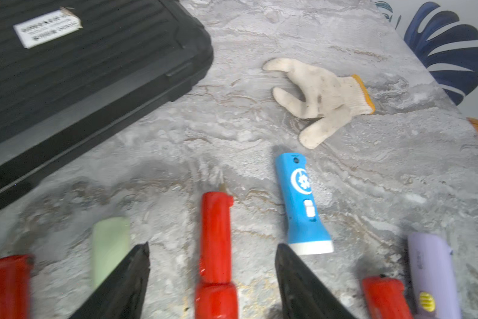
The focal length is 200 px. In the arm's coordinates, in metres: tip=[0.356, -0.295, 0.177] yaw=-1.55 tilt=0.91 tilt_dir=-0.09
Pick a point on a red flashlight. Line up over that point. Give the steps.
Red flashlight: pixel (215, 237)
Spot straight below the gripper: (193, 247)
Offset right in the image ≈ 0.021 m
Offset up in the image ≈ 0.011 m
Image right, in the arm's axes = (cos(yaw), sin(yaw)) = (cos(-1.55), sin(-1.55)) = (0.021, -1.000)
Image up, in the arm's axes = (-sin(yaw), cos(yaw)) = (1.000, 0.021)
Move = offset right · image right + offset up · image up = 0.021 · (0.021, -1.000) + 0.011 · (1.000, 0.021) = (0.011, -0.021) m
Target = tip + move = (0.356, -0.295) + (0.011, -0.021) = (0.367, -0.316) m
Distance to move = √(0.011² + (-0.021)²) = 0.024 m
Lined up already (within 0.02 m)? 0.024 ≥ 0.02, so no
